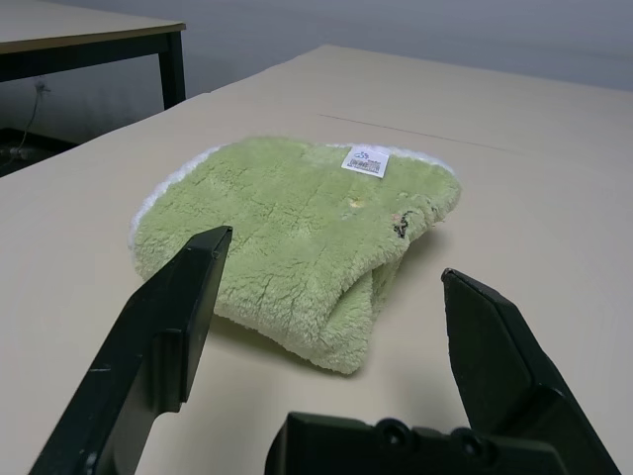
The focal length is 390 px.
In camera coordinates, pixel (129, 333) has a depth of 2.9 inches.
Along the camera's viewing axis, pixel (90, 450) is 2.2 inches out.
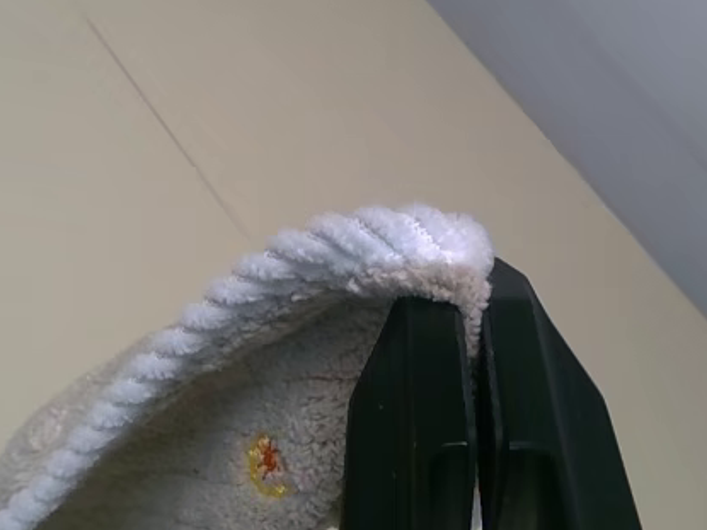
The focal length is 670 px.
In camera coordinates, pixel (45, 195) has a depth of 18.2 inches.
Along the camera's viewing axis, pixel (34, 116) is 19.5 inches out.
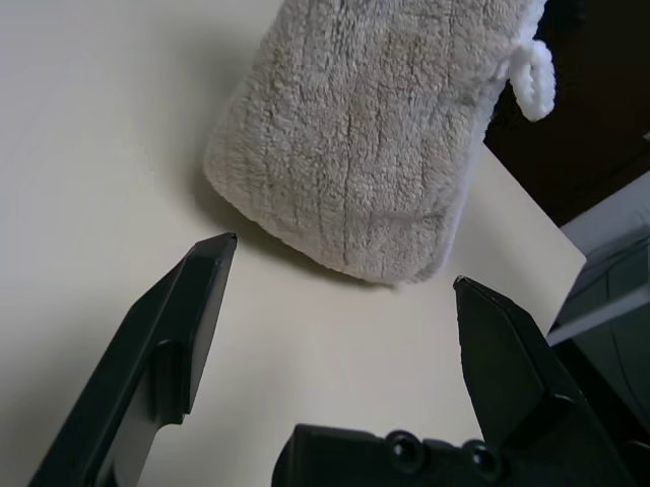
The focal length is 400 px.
In camera coordinates, pixel (321, 92) has a depth of 7.6 inches.
Along the camera's viewing axis, pixel (310, 440) is 2.3 inches out.
